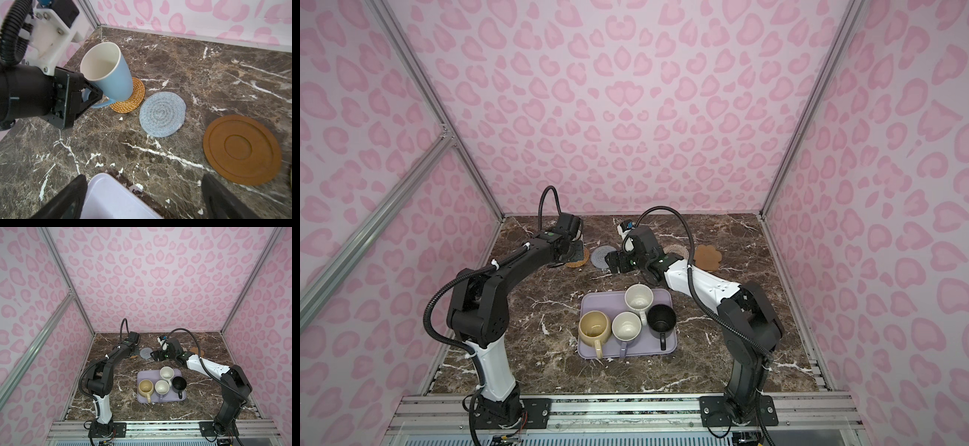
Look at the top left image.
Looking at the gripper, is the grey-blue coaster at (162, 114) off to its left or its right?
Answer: Pretty sure it's right.
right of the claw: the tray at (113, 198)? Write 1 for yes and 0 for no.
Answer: 0
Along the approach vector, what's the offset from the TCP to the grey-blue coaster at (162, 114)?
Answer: 184 millimeters along the approach axis.
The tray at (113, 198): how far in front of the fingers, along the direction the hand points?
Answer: About 81 millimeters.
